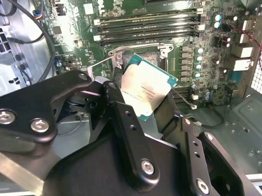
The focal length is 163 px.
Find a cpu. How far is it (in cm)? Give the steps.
Pixel: (147, 92)
Endpoints: (122, 76), (162, 100)
Size in pixels = √((162 - 122)² + (100 - 76)²) = 47 px
Physical size ≈ 4.2 cm
Depth = focal length · physical size / size in pixels = 163 · 4.2 / 47 = 14.6 cm
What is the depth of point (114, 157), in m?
0.068
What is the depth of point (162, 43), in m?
0.253
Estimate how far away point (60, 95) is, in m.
0.081
